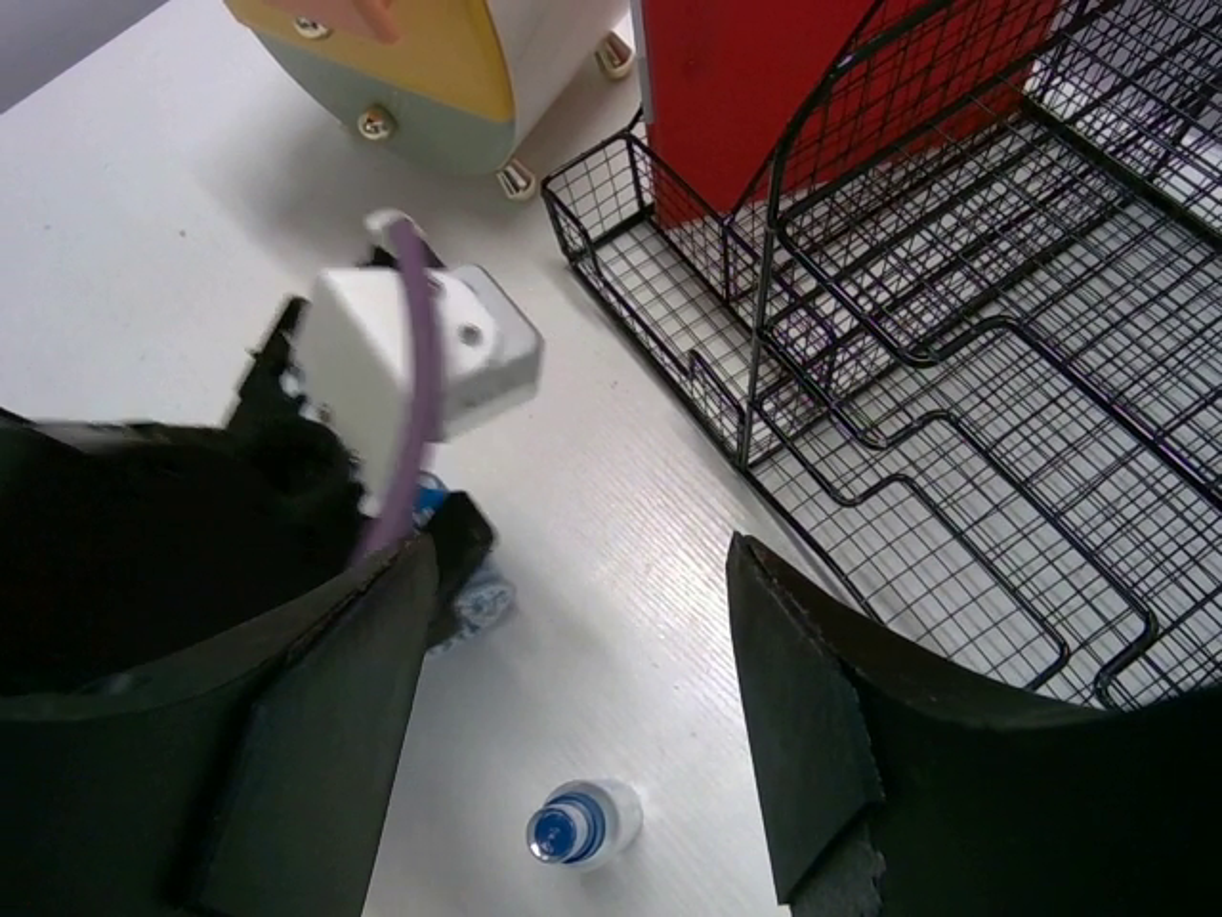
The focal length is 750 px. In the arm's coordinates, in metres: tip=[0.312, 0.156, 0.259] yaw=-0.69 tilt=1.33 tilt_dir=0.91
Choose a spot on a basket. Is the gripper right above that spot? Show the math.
Basket: at (944, 333)
Going straight down, the gripper lands at: (665, 713)
Error right in the picture ≈ 0.164 m
Error up in the picture ≈ 0.202 m
Picture right, in the arm's axes = (cos(yaw), sin(yaw)) = (cos(-0.69), sin(-0.69)) = (0.771, -0.637)
Picture up, in the arm's axes = (-sin(yaw), cos(yaw)) = (0.637, 0.771)
Move = error right * picture right + error up * picture up = 0.164 * (0.771, -0.637) + 0.202 * (0.637, 0.771) = (0.255, 0.051) m
New position = tip + move = (0.312, 0.156) + (0.255, 0.051) = (0.567, 0.207) m
Length of the move = sqrt(0.255^2 + 0.051^2) = 0.260 m
Lined up (within 0.02 m)? 0.260 >= 0.02, so no
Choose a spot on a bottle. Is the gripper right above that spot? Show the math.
Bottle: at (587, 820)
Going straight down, the gripper lands at: (665, 713)
Error right in the picture ≈ -0.022 m
Error up in the picture ≈ -0.049 m
Picture right, in the arm's axes = (cos(yaw), sin(yaw)) = (cos(-0.69), sin(-0.69)) = (0.771, -0.637)
Picture up, in the arm's axes = (-sin(yaw), cos(yaw)) = (0.637, 0.771)
Move = error right * picture right + error up * picture up = -0.022 * (0.771, -0.637) + (-0.049) * (0.637, 0.771) = (-0.048, -0.024) m
New position = tip + move = (0.312, 0.156) + (-0.048, -0.024) = (0.264, 0.132) m
Length of the move = sqrt((-0.048)^2 + (-0.024)^2) = 0.054 m
Lined up (within 0.02 m)? 0.054 >= 0.02, so no
